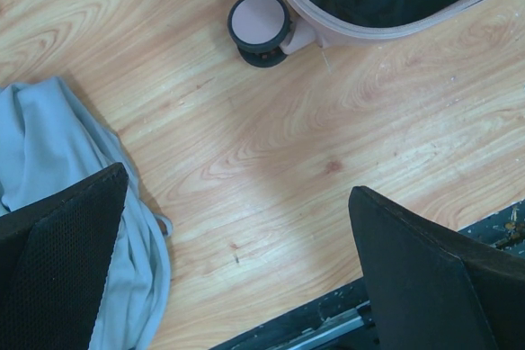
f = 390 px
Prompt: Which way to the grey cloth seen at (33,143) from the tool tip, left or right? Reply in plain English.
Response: That's left.

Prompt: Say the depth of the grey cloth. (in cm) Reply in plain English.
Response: Looks like 34.7 cm.

